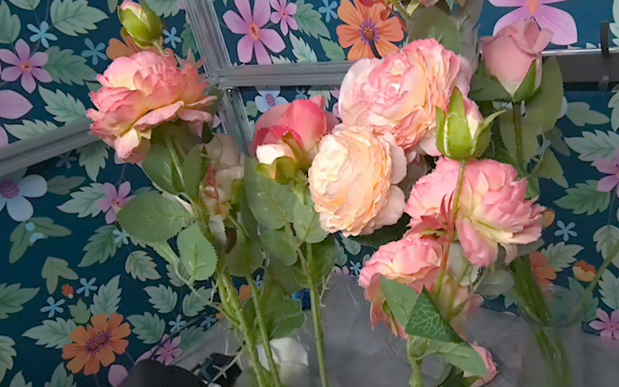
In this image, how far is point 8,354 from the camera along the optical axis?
75.6 centimetres

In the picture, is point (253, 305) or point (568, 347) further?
point (568, 347)

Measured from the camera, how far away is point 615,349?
1.934 ft

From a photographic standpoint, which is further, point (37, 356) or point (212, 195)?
point (37, 356)

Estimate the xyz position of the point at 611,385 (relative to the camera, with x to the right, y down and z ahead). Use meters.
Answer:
(0.417, 0.249, 0.543)

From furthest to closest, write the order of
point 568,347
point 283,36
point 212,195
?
point 283,36, point 568,347, point 212,195

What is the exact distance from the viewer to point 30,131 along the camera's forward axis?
756 millimetres

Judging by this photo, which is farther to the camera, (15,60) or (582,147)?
(15,60)

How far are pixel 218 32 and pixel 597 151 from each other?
2.272 ft

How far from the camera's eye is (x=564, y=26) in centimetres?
50.1

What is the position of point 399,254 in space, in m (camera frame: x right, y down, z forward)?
(0.054, 0.033, 0.257)

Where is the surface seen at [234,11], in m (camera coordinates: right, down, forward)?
(-0.121, -0.299, 0.877)

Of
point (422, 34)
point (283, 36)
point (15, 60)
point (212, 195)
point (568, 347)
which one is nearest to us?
point (422, 34)

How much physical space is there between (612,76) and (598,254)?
0.251 m

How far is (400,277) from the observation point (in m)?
0.249

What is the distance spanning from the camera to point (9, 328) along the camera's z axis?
75.6 cm

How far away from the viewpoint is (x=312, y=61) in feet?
2.611

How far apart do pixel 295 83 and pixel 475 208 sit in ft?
2.071

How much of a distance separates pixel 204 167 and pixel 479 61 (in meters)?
0.220

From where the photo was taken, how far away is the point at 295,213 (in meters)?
0.359

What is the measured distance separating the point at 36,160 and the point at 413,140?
629mm

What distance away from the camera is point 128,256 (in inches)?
34.45

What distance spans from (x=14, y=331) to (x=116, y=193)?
24.0cm
